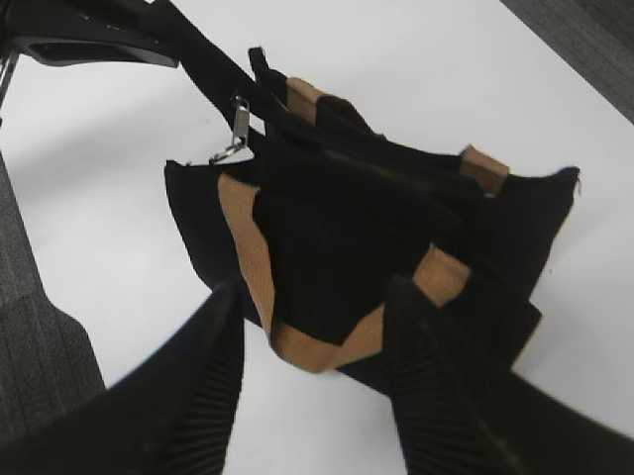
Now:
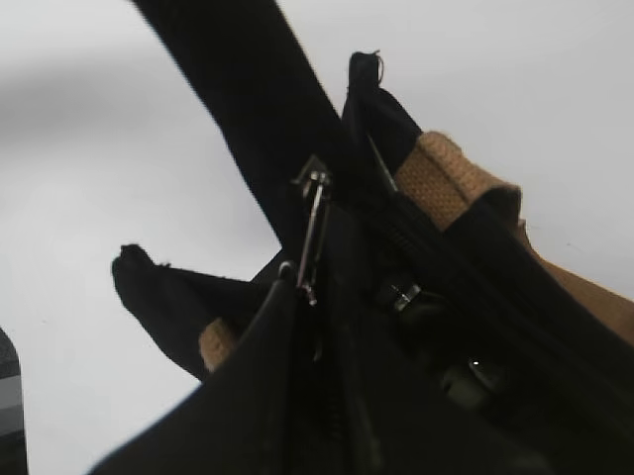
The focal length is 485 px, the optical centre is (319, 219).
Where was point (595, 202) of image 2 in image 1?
[444, 135]
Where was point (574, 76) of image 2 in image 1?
[414, 65]
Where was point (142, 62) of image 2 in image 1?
[128, 124]
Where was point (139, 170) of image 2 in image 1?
[143, 191]
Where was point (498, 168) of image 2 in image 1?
[380, 130]
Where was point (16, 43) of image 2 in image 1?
[34, 132]
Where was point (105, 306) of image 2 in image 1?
[141, 280]
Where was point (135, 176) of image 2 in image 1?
[141, 195]
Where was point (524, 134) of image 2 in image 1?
[391, 106]
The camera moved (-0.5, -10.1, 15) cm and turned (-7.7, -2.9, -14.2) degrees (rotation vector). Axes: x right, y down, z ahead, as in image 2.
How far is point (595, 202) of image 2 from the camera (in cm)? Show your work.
Match in image 1: (444, 135)
Lens distortion: small
Without the rotation = (444, 135) rotated by (7.7, 2.9, 14.2) degrees = (500, 103)
Parallax in y = 103 - 202 = -99 px
Pixels from centre = 103 - 219 = -116 px
Depth = (focal length × move down - pixels from centre × move ahead) / parallax = (485 × (-10.1) - (-116) × 15) / (-99) = (-4898.5 - (-1740)) / (-99) = -3158.5 / (-99) = 31.9 cm
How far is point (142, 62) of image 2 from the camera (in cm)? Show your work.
Match in image 1: (128, 124)
Lens distortion: small
Without the rotation = (128, 124) rotated by (7.7, 2.9, 14.2) degrees = (186, 14)
Parallax in y = 14 - 62 = -48 px
Pixels from centre = 14 - 219 = -205 px
Depth = (focal length × move down - pixels from centre × move ahead) / parallax = (485 × (-10.1) - (-205) × 15) / (-48) = (-4898.5 - (-3075)) / (-48) = -1823.5 / (-48) = 38.0 cm
